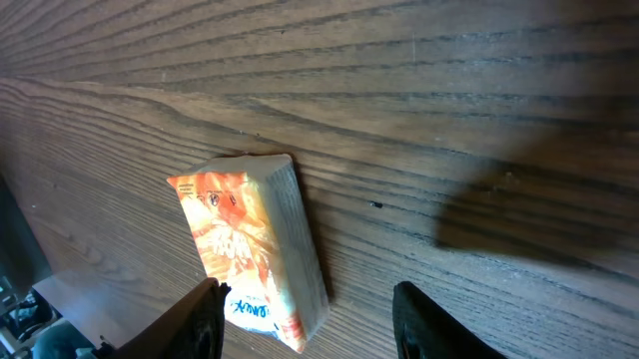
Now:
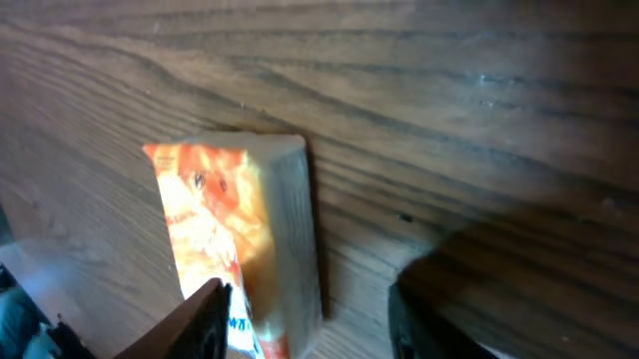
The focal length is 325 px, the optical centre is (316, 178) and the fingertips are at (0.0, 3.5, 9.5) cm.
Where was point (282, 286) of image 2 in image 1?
[288, 274]
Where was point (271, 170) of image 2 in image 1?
[266, 184]
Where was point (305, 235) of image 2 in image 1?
[301, 230]
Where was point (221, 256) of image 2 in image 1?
[238, 257]
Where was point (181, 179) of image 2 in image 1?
[200, 200]
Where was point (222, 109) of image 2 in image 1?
[225, 136]
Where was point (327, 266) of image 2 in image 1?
[325, 252]
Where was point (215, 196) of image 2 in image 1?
[227, 210]
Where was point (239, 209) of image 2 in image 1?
[247, 217]
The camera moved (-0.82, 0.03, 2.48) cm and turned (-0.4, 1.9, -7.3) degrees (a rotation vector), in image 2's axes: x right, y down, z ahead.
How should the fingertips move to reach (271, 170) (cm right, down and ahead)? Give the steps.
Match in image 1: (266, 184)
Lens distortion: small, but the parallax is too slight for a reliable depth
Depth by eye: about 8.5 cm
Right of the camera = (x - centre x) * depth / focal length = (271 - 316) * 8.5 / 325 = -1.2 cm
Down from the camera = (y - centre y) * depth / focal length = (170 - 178) * 8.5 / 325 = -0.2 cm
Offset = (right, down, depth) - fingertips = (-1.2, -0.2, 8.5) - (0.0, 3.5, 9.5) = (-1.2, -3.7, -1.0) cm
If I closed now, would that point be between the fingertips? no
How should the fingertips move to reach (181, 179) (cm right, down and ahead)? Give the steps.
Match in image 1: (200, 200)
Lens distortion: small
With the camera's turn undone = (200, 200) rotated by (0.4, -1.9, 7.3) degrees = (186, 182)
Shift in x = 186 - 181 = 5 px, too small to triangulate
Depth by eye: about 10.0 cm
Right of the camera = (x - centre x) * depth / focal length = (181 - 316) * 10.0 / 325 = -4.2 cm
Down from the camera = (y - centre y) * depth / focal length = (179 - 178) * 10.0 / 325 = 0.0 cm
Offset = (right, down, depth) - fingertips = (-4.2, 0.0, 10.0) - (0.0, 3.5, 9.5) = (-4.2, -3.5, 0.5) cm
If I closed now, would that point be between the fingertips? no
